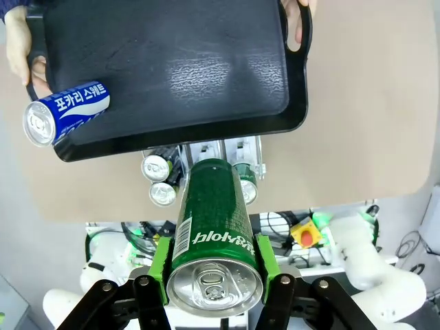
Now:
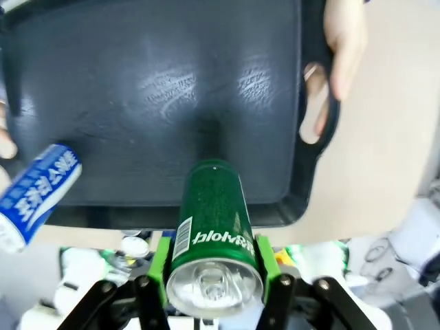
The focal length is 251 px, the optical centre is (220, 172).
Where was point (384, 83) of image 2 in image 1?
[381, 37]
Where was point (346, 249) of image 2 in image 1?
[375, 221]
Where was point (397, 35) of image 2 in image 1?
out of view
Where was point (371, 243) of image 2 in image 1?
[401, 238]
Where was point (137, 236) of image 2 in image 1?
[162, 182]
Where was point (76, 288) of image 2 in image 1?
[102, 268]
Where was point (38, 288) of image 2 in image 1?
hidden
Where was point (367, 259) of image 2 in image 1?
[399, 255]
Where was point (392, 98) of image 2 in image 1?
[391, 50]
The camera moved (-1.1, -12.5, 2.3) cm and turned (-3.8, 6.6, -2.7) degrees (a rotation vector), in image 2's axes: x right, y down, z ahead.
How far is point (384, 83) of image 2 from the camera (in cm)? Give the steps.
Match in image 1: (381, 37)
Lens distortion: too large to triangulate
Depth by eye ~ 38.8 cm
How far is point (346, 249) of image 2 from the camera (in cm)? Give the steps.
Match in image 1: (375, 221)
Lens distortion: too large to triangulate
Depth by eye ~ 77.2 cm
